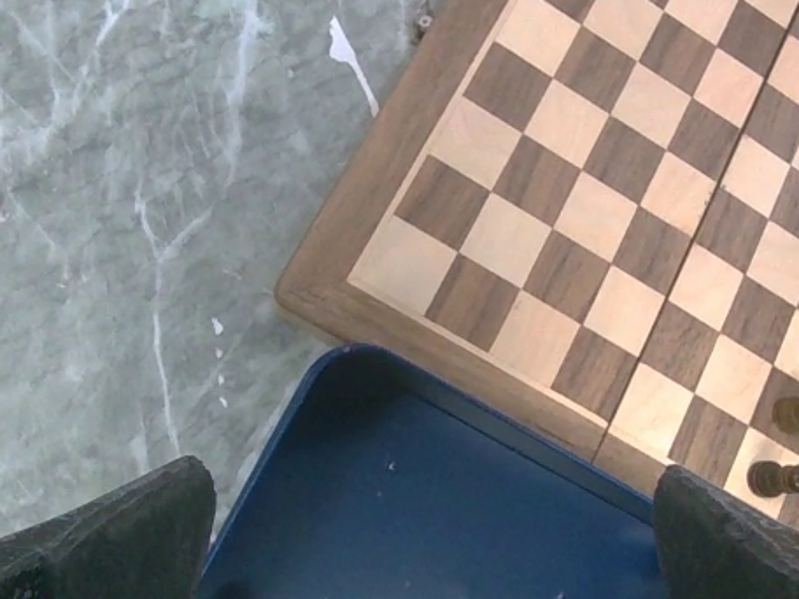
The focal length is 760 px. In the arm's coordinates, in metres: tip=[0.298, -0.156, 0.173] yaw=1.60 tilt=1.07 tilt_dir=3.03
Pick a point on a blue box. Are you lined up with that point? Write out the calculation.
Blue box: pixel (473, 594)
Spot straight below the gripper: (346, 493)
Gap right in the picture: about 0.054 m
Gap up in the picture: about -0.041 m
Picture right, in the arm's axes = (cos(yaw), sin(yaw)) = (cos(1.60), sin(1.60)) = (-0.029, 1.000)
Picture up, in the arm's axes = (-sin(yaw), cos(yaw)) = (-1.000, -0.029)
Move = gap right * picture right + gap up * picture up = 0.054 * (-0.029, 1.000) + (-0.041) * (-1.000, -0.029) = (0.039, 0.055) m
Target = tip + move = (0.298, -0.156) + (0.039, 0.055) = (0.337, -0.101) m
Distance to move = sqrt(0.039^2 + 0.055^2) = 0.067 m
Lined up (within 0.02 m)? 0.067 >= 0.02, so no
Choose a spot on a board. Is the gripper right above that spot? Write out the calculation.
Board: pixel (598, 156)
Spot straight below the gripper: (346, 493)
Gap right in the picture: about 0.100 m
Gap up in the picture: about 0.145 m
Picture right, in the arm's axes = (cos(yaw), sin(yaw)) = (cos(1.60), sin(1.60)) = (-0.029, 1.000)
Picture up, in the arm's axes = (-sin(yaw), cos(yaw)) = (-1.000, -0.029)
Move = gap right * picture right + gap up * picture up = 0.100 * (-0.029, 1.000) + 0.145 * (-1.000, -0.029) = (-0.148, 0.096) m
Target = tip + move = (0.298, -0.156) + (-0.148, 0.096) = (0.150, -0.060) m
Distance to move = sqrt((-0.148)^2 + 0.096^2) = 0.176 m
Lined up (within 0.02 m)? 0.176 >= 0.02, so no
